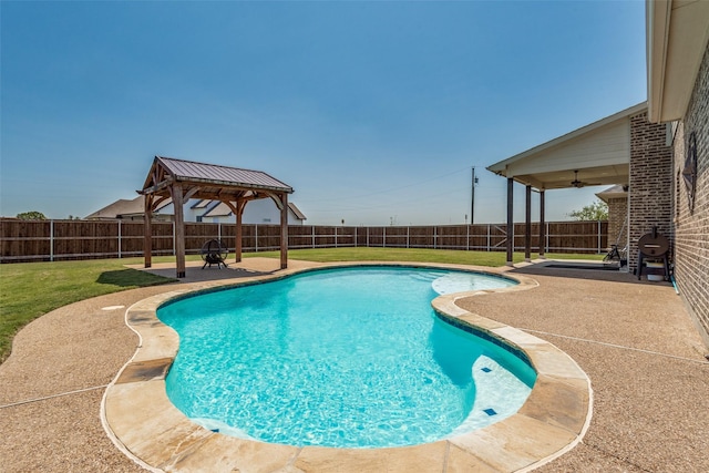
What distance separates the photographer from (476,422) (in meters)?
2.82

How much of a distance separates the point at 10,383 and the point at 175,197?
6.55m

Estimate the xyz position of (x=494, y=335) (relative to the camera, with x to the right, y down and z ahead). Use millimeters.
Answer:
(1723, 1212, 3967)

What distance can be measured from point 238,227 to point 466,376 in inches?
430

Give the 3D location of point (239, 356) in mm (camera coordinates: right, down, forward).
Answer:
(-1556, 1624, 4379)

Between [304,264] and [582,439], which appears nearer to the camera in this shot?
[582,439]

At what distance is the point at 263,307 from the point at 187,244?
36.9ft

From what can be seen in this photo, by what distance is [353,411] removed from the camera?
9.92 feet

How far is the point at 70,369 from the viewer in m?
2.95

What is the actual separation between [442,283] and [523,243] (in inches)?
420

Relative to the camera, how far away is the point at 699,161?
4.23m

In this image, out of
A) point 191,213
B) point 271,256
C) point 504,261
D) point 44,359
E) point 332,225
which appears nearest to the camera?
point 44,359

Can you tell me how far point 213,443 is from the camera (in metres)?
1.89

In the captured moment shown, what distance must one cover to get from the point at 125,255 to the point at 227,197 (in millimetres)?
6754

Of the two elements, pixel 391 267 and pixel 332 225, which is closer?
pixel 391 267

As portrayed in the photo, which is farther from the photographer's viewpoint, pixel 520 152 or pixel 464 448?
pixel 520 152

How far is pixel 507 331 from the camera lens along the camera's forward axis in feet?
13.1

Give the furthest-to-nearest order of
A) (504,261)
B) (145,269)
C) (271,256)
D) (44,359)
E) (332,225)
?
(332,225) > (271,256) > (504,261) > (145,269) > (44,359)

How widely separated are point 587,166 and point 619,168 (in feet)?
6.26

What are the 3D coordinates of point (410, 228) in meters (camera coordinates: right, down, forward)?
(3.86, -0.53, 22.25)

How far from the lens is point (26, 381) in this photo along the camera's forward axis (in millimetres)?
2705

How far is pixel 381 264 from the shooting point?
11906 mm

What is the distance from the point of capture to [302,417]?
9.60 ft
